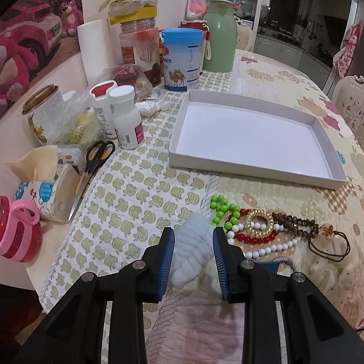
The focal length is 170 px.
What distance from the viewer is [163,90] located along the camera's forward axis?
42.3 cm

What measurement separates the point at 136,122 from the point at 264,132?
251mm

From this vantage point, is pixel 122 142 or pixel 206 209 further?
pixel 122 142

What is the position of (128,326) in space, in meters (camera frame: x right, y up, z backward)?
(-0.020, -0.050, -0.042)

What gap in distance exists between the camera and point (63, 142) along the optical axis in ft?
0.842

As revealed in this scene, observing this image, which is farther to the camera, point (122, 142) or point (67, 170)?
point (122, 142)

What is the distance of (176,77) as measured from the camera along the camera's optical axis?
382mm

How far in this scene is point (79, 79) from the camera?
1.068 feet

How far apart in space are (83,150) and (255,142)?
0.328 m

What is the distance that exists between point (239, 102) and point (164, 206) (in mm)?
298

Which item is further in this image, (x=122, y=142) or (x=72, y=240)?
(x=122, y=142)

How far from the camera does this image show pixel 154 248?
0.095 meters

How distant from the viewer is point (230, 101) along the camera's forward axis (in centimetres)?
36.3

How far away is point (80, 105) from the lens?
10.37 inches

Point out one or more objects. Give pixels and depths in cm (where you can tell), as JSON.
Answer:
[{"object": "brown bead string", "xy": [295, 224]}, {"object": "gold ring bracelet", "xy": [260, 220]}, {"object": "pink jar", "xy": [0, 224]}, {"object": "fluffy pale-blue scrunchie", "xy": [193, 246], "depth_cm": 17.3}, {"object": "tray stand pill bottles", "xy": [126, 121], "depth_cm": 25.4}, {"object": "green flask", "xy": [219, 36]}]

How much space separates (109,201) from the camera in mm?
242

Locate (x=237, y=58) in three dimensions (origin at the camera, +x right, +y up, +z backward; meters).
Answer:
(0.251, 0.600, -0.637)

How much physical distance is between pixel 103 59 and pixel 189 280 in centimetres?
47.9
